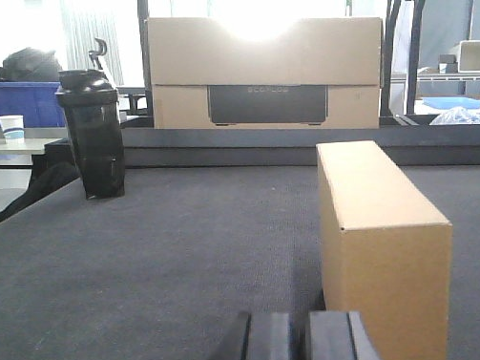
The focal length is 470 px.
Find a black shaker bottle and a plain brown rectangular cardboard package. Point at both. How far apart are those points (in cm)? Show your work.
Black shaker bottle: pixel (87, 97), depth ≈ 71.5 cm
Plain brown rectangular cardboard package: pixel (386, 238), depth ≈ 22.8 cm
Offset in the image plane ≈ 39.4 cm
Depth offset = 71.5 - 22.8 = 48.7 cm
Total distance = √(offset in the image plane² + depth offset²) = √(39.4² + 48.7²) = 62.6 cm
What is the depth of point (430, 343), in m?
0.249
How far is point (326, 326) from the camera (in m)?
0.102
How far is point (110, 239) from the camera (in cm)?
61.4
